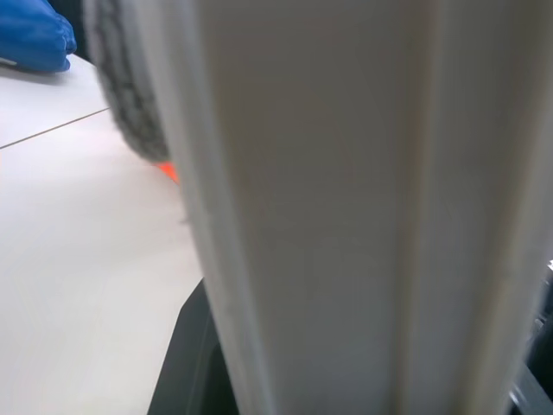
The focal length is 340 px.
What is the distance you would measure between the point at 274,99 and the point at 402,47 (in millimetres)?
18

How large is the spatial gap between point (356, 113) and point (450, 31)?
0.01 meters

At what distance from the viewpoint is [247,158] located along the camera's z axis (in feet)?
0.16

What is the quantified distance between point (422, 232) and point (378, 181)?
0.43 inches

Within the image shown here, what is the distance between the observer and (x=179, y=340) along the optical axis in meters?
0.06

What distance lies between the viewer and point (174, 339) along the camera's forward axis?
6.2cm

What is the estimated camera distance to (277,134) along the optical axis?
0.156ft

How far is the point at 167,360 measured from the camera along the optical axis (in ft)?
0.19

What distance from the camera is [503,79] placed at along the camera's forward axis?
0.04 meters

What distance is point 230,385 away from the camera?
2.41 inches

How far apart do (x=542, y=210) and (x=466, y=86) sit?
0.072 feet

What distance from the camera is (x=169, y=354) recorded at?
0.06 meters

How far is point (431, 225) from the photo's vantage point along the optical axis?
0.05m

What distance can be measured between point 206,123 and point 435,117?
3.1 cm

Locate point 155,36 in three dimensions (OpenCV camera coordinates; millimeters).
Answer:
(-16, -23, 44)

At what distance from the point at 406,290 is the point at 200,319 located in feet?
0.12

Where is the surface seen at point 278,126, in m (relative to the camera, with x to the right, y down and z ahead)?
(0.000, -0.011, 0.047)

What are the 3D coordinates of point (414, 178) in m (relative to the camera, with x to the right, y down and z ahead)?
(0.020, -0.004, 0.049)
